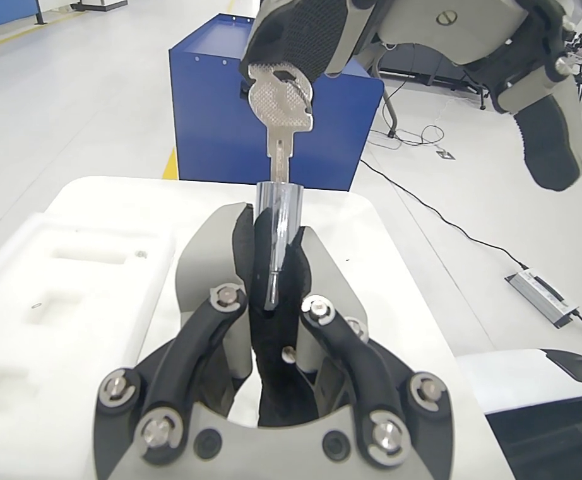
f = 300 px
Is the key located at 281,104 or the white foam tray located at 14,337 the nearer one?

The key sits closer.

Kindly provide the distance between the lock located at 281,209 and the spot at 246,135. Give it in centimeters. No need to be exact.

I get 55 centimeters.

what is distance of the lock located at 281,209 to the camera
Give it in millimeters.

Somewhere near 114 millimeters.

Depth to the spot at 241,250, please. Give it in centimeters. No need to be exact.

11 centimeters, roughly.

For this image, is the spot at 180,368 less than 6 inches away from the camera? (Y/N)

Y

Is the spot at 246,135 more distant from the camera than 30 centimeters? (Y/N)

Y

